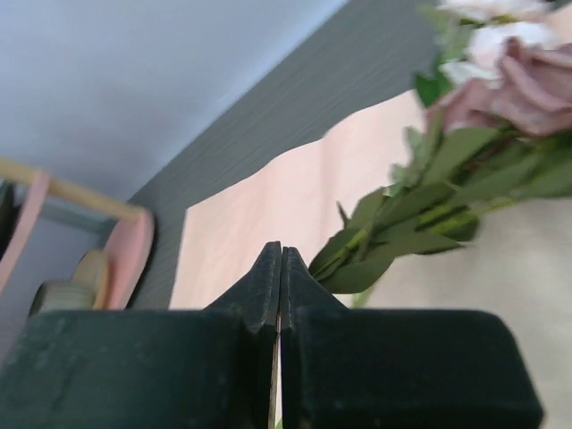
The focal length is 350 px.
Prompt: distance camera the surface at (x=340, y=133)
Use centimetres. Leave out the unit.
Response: 37.3

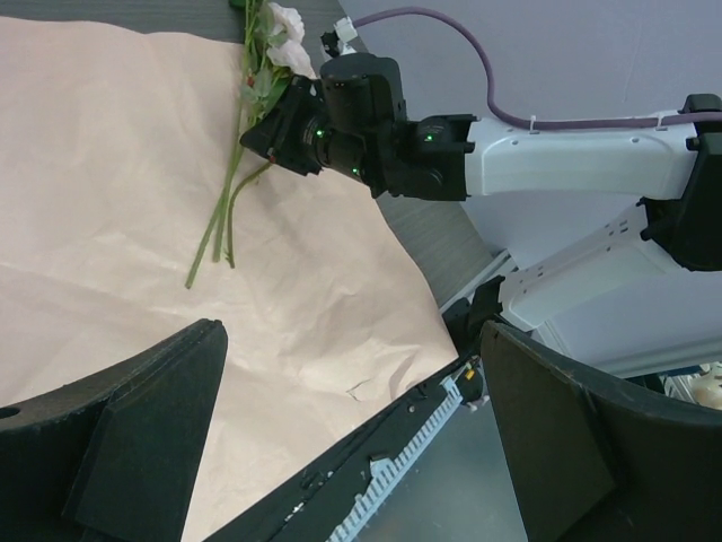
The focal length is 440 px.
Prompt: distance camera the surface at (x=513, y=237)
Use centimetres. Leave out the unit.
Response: 87.5

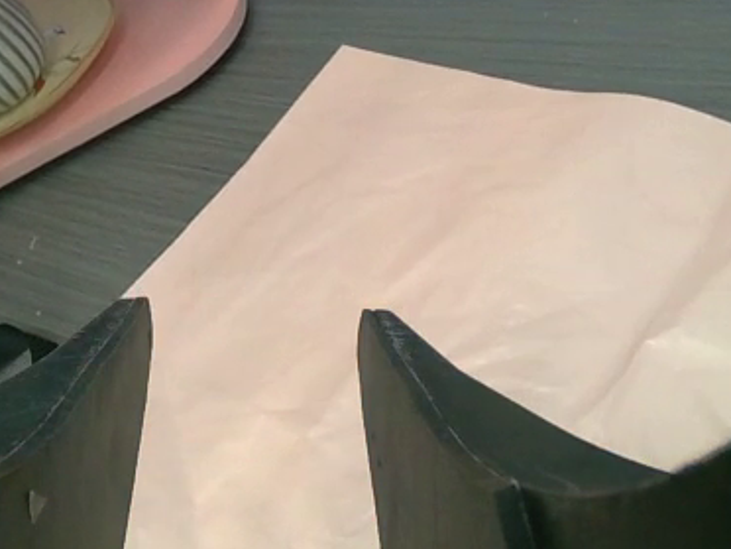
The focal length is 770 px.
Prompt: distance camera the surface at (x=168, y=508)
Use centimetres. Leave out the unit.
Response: 38.2

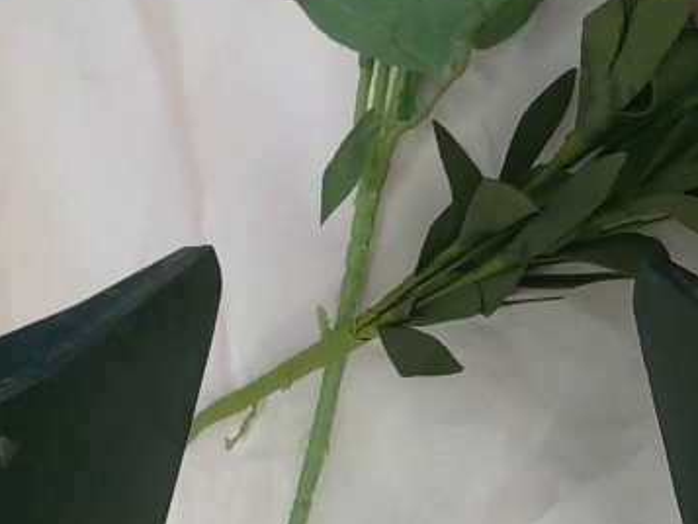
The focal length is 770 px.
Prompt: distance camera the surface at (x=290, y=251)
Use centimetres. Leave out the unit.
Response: 24.6

